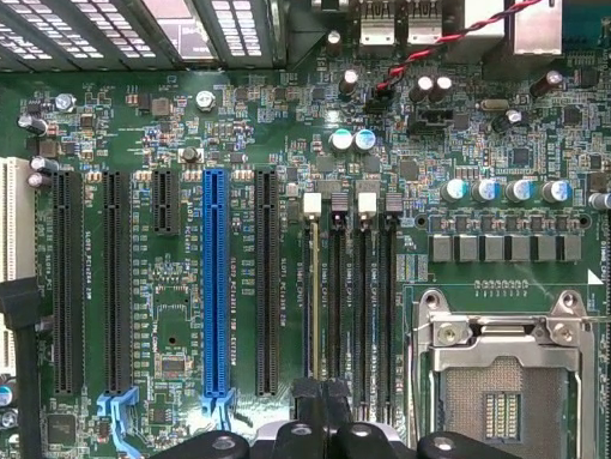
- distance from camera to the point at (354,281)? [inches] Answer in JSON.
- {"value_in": 7.6}
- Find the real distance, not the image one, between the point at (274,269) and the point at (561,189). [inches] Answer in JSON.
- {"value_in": 4.6}
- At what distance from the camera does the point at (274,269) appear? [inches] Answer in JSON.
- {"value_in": 7.5}
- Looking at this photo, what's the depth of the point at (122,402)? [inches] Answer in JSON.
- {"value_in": 7.2}
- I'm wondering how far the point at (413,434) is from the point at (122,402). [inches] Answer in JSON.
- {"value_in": 4.6}
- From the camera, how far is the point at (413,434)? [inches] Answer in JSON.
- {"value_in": 7.6}
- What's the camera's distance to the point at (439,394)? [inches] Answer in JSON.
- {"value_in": 7.5}
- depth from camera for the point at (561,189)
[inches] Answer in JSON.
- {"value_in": 7.3}
